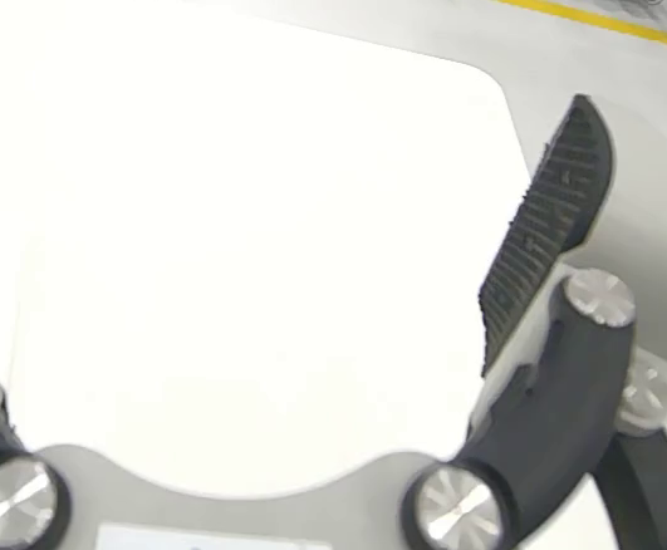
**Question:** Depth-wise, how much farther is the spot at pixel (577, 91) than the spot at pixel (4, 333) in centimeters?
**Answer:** 153.4 cm.

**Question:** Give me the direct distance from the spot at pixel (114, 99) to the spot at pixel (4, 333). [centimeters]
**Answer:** 17.3 cm.

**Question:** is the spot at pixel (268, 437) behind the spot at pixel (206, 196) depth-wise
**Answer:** No.

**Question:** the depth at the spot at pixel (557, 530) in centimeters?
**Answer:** 33.5 cm.

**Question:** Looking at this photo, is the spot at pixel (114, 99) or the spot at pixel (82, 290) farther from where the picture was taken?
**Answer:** The spot at pixel (114, 99).

